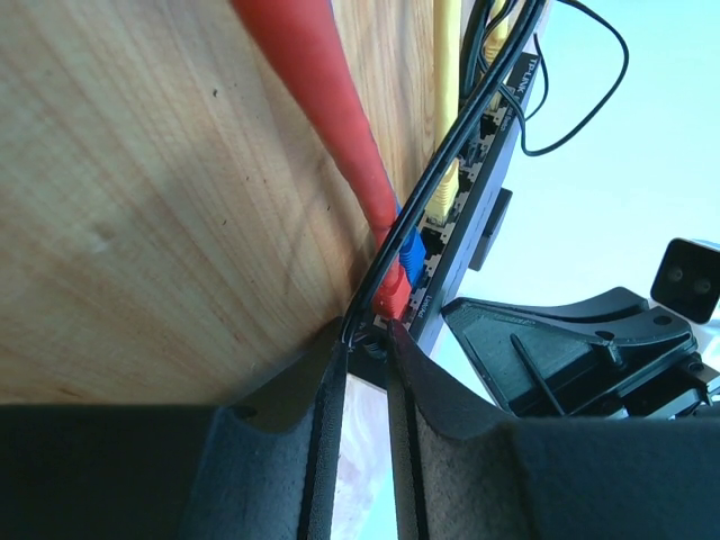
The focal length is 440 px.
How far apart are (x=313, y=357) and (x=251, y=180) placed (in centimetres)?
5.1

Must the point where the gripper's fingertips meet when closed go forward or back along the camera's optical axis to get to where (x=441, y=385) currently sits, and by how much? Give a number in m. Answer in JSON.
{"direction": "back", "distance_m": 0.057}

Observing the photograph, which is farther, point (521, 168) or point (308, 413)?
point (521, 168)

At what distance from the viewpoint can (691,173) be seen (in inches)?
19.51

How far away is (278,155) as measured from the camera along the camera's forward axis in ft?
0.248

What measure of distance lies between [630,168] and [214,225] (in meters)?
0.585

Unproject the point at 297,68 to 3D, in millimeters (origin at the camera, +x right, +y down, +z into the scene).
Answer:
(-10, -29, 62)

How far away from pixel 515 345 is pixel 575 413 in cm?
4.5

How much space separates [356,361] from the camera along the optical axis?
0.159m

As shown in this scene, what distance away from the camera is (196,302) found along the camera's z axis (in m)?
0.069

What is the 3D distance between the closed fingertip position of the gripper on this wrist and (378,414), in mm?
211

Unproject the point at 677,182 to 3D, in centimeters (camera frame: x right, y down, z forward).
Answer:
(36.6, -10.7, 51.2)

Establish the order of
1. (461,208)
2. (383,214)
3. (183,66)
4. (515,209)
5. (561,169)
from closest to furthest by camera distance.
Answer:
(183,66) → (383,214) → (461,208) → (561,169) → (515,209)

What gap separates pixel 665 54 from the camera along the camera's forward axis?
1.345 ft

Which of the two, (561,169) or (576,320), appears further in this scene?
(561,169)

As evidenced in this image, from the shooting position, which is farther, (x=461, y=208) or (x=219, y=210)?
(x=461, y=208)

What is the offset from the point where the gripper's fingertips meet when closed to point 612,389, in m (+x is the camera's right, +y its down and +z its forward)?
(0.120, 0.036, 0.062)

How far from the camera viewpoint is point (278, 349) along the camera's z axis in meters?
0.108

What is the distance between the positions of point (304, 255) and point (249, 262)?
0.076ft

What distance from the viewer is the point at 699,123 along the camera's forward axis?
446mm

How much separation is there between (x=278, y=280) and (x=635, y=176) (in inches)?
22.51

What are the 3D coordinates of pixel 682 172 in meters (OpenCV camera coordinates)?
(0.362, -0.116, 0.499)

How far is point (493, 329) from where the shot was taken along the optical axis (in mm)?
208

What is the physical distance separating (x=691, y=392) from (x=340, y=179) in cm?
20.5

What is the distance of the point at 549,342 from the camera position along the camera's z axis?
8.50 inches

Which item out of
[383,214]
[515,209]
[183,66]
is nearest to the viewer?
[183,66]

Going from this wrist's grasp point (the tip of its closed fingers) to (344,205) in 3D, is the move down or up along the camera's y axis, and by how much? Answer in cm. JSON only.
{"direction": "up", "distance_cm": 3.8}
